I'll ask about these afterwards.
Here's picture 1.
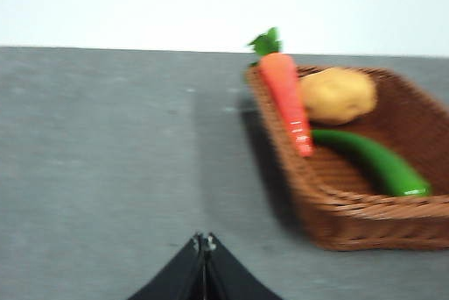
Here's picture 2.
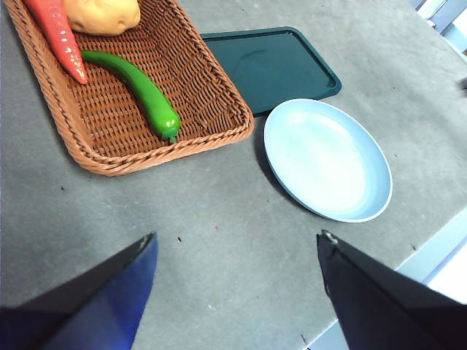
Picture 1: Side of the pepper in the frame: right.
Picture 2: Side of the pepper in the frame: left.
